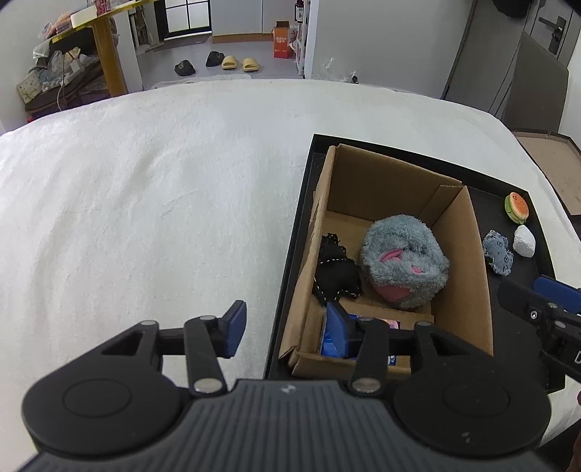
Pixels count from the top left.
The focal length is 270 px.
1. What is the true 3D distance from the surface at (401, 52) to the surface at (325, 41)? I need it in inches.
approx. 17.2 inches
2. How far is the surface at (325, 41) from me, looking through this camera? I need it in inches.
approx. 43.5 inches
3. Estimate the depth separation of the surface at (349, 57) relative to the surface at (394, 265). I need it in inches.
approx. 37.8 inches
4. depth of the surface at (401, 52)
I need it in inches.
approx. 44.3 inches
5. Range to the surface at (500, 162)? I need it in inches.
approx. 16.8 inches
